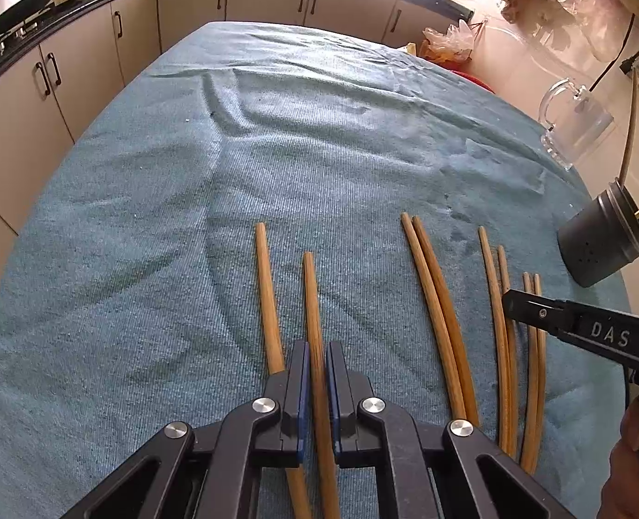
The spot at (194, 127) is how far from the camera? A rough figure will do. 18 cm
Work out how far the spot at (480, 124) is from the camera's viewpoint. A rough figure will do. 28 cm
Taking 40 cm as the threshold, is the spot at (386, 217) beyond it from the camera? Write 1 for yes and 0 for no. 0
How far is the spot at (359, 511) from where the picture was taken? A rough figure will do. 9 cm
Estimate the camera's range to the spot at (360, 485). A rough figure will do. 10 cm
